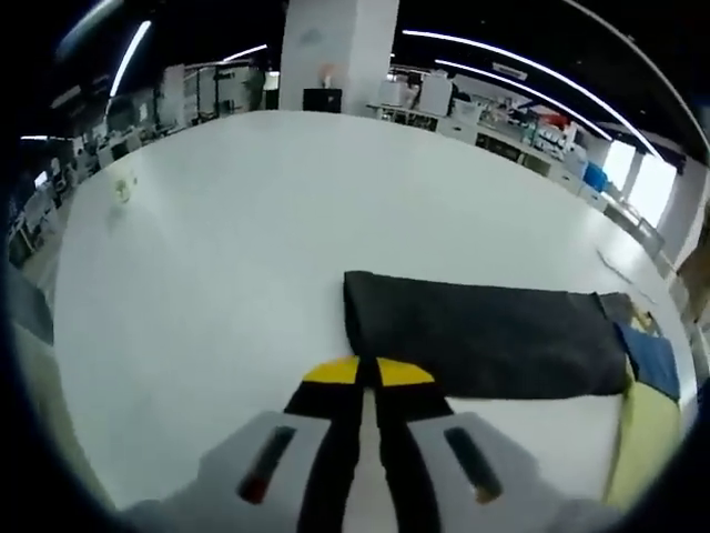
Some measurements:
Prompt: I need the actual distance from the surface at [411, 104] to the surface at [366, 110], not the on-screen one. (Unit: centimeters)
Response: Somewhere around 56 centimeters.

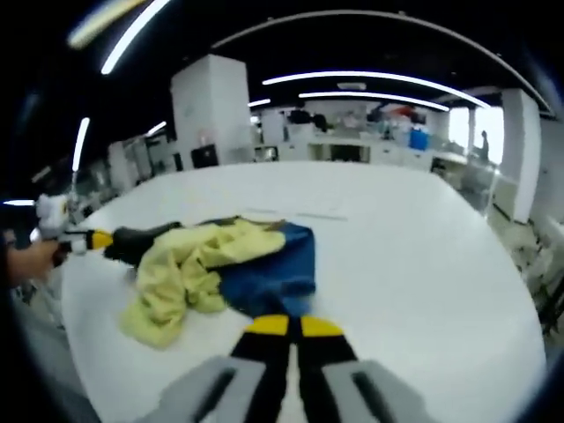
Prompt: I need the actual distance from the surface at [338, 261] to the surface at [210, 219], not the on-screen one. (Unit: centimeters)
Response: Somewhere around 34 centimeters.

